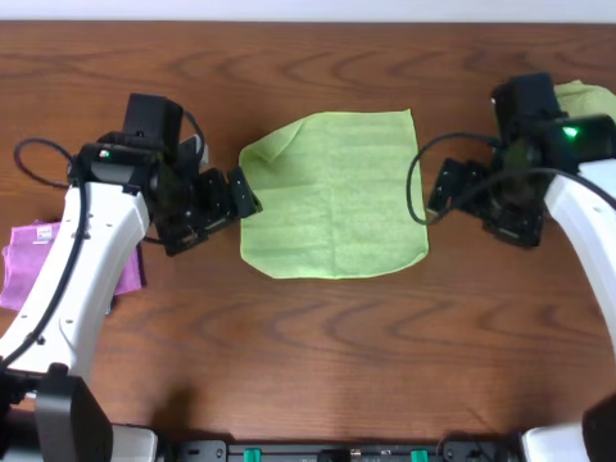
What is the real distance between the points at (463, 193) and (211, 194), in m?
0.298
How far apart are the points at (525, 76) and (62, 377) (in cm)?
49.8
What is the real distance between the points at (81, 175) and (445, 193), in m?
0.403
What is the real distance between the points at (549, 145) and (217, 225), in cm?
38.2
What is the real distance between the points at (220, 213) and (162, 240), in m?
0.087
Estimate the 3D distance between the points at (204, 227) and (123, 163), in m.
0.177
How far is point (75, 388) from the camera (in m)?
0.404
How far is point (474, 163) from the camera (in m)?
0.691
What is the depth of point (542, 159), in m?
0.519
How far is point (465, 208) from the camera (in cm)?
67.4
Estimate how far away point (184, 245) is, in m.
0.760
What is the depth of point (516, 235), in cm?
68.4
